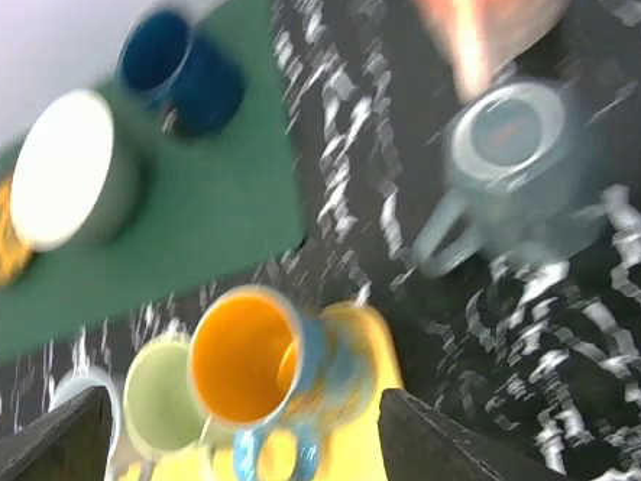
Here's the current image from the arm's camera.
(1) Give your best guess for how wide the mug at pixel (162, 63) is.
Solution: 82 millimeters.
(2) For this image, determine the depth of the handle at pixel (436, 262).
Solution: 381 millimeters.
(3) What's the span of the mug at pixel (162, 63) along its longest direction?
Solution: 115 millimeters.
